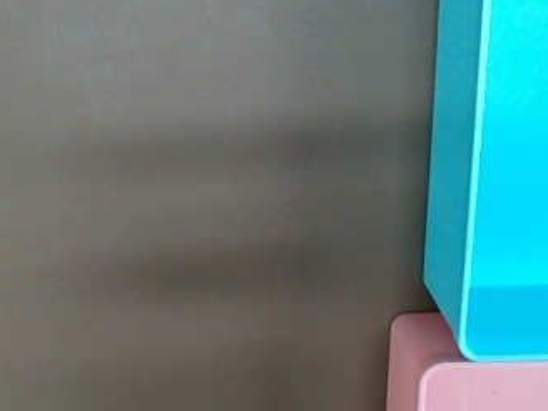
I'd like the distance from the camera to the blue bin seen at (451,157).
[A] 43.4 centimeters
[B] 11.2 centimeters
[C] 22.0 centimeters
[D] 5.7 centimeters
A
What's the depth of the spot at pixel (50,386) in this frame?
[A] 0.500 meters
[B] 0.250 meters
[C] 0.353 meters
A
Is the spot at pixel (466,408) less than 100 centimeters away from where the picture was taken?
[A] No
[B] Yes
B
